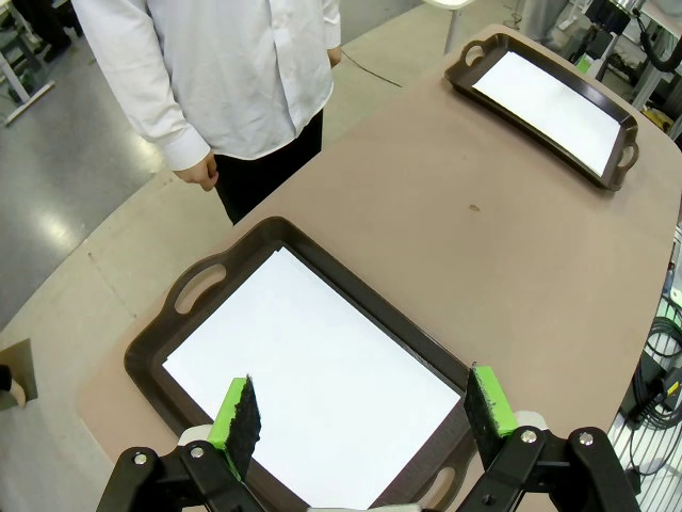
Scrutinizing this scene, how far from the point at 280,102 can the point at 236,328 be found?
0.403m

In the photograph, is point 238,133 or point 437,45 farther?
point 437,45

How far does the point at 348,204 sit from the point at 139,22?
0.402 metres

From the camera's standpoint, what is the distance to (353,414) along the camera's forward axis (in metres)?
0.422

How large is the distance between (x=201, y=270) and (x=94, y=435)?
27.4 centimetres

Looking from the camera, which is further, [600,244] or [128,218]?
[128,218]

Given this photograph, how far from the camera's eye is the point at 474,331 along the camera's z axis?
47.0 cm

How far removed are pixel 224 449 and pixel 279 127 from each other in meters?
0.657

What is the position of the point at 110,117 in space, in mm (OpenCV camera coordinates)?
(-1256, -784, 1761)

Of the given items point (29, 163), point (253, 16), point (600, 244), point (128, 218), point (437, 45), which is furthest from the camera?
point (437, 45)

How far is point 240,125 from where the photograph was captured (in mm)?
630

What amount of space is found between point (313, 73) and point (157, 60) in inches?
11.51

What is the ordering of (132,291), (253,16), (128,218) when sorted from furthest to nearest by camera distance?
(128,218) → (132,291) → (253,16)

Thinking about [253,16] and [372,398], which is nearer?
[372,398]

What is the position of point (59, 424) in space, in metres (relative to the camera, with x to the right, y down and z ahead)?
(-1.088, 0.635, 1.120)

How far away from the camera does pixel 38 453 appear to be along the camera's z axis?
3.474 ft

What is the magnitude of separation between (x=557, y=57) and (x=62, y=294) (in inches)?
76.01

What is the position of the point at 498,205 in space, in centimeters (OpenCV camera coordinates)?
(24.3, -8.4, 55.0)

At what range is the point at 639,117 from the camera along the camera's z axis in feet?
2.216

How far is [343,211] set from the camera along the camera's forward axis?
1.770 ft

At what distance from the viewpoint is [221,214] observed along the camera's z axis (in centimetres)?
151.4

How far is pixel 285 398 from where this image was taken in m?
0.428

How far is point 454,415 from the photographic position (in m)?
0.421
